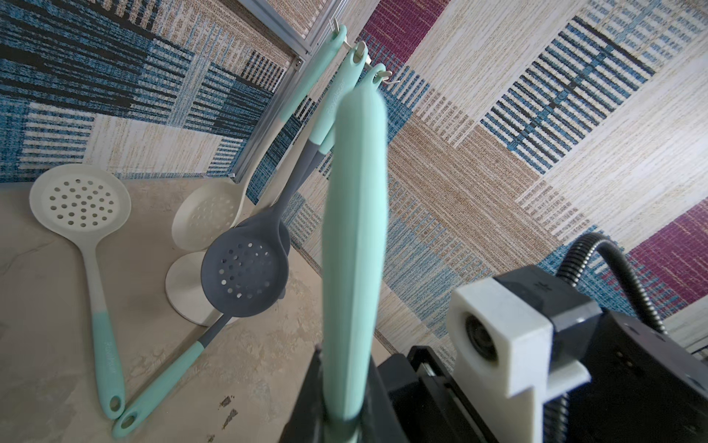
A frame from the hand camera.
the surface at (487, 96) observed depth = 0.497 m
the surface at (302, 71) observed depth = 0.640 m
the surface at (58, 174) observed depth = 0.337 m
